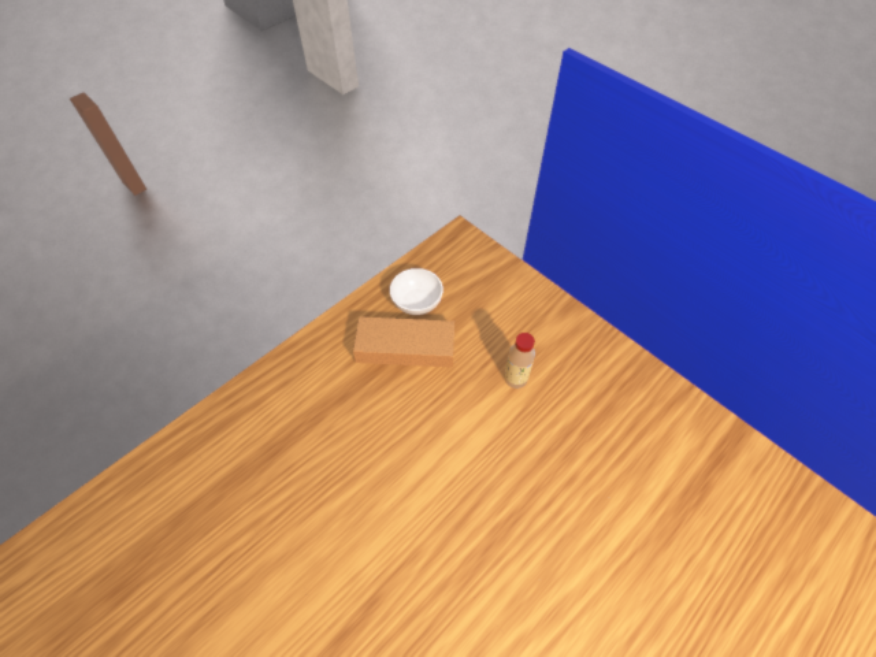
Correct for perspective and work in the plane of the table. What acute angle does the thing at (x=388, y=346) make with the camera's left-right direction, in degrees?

3

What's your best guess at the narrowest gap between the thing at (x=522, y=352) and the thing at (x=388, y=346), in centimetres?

9.2

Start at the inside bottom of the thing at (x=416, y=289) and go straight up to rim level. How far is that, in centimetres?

3.4

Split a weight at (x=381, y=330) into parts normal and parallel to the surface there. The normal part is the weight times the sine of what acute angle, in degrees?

90

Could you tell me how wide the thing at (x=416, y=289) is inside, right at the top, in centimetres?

9.4

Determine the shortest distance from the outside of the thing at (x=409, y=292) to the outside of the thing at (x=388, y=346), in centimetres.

1.9

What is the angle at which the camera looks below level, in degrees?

57

